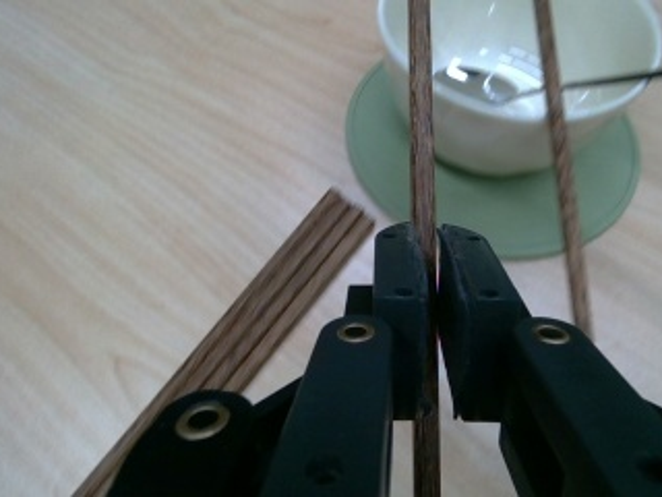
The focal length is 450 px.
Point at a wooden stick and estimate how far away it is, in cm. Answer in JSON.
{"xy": [230, 355], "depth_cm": 18.4}
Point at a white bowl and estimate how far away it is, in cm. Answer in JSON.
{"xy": [489, 137], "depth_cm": 17.9}
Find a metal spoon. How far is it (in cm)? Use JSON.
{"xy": [474, 81], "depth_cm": 24.1}
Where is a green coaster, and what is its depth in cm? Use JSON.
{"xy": [505, 208], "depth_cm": 22.3}
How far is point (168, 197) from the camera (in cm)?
22.6
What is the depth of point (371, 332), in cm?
7.5
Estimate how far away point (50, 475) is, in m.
0.166
